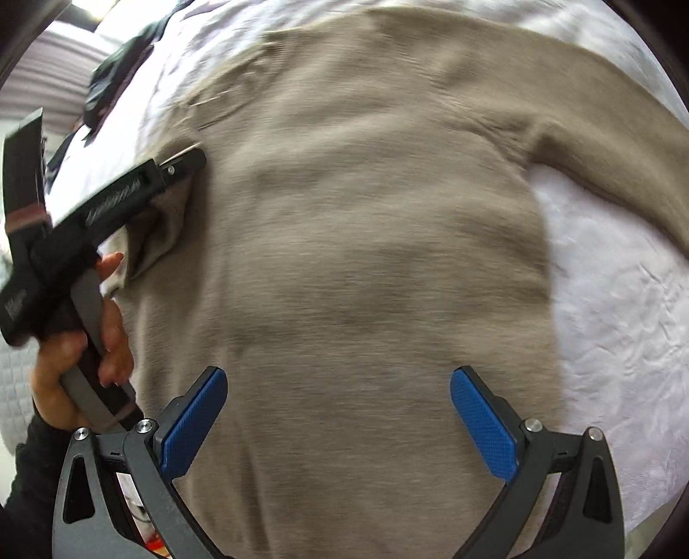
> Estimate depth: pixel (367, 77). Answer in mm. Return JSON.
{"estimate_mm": 146}
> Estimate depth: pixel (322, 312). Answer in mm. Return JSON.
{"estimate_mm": 159}
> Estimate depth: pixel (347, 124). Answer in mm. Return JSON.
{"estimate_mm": 153}
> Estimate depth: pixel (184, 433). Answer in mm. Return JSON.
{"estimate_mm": 70}
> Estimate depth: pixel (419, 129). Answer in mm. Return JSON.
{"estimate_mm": 138}
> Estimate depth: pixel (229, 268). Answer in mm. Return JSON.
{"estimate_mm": 184}
